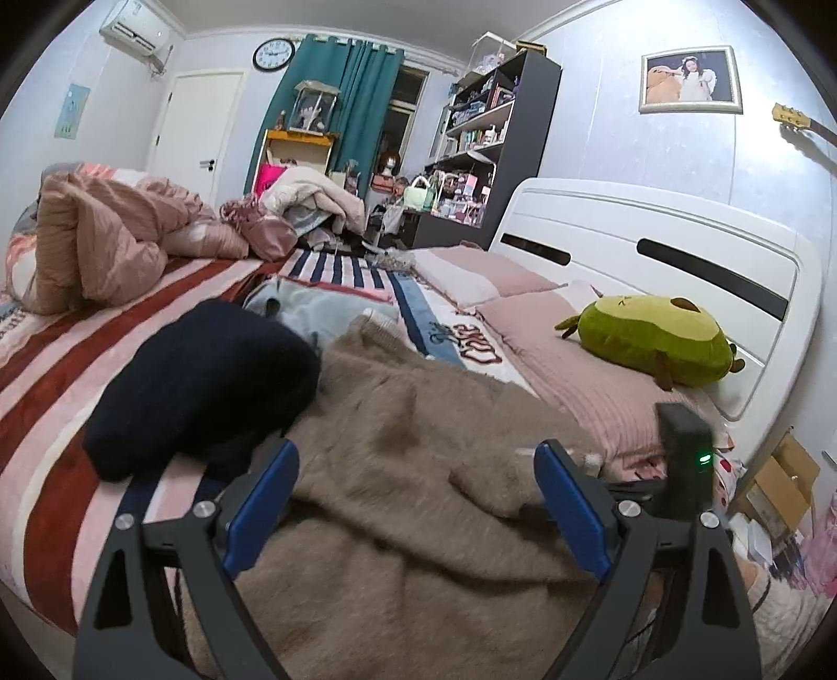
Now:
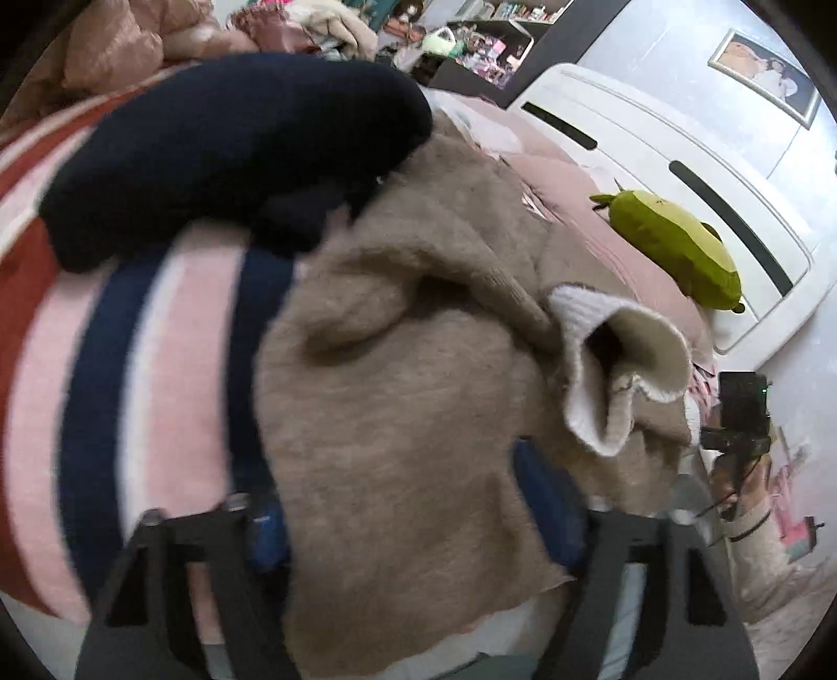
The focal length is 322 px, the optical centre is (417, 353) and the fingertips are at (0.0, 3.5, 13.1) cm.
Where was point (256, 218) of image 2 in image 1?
[205, 459]
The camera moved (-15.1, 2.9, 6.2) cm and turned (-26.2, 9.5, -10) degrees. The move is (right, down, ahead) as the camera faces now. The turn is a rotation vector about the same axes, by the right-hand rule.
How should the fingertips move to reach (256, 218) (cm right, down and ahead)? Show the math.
Same point in image 1: (205, 459)
Lens distortion: too large to triangulate
Estimated depth ~ 15.1 cm
Right of the camera ~ -9.0 cm
Down from the camera ~ -7.5 cm
From the fingertips = (right, down, depth) - fingertips = (-9.0, -7.5, 15.1) - (0.0, 3.5, 13.1) = (-9.0, -11.0, 2.0) cm
If I closed now, would that point be between the fingertips? no
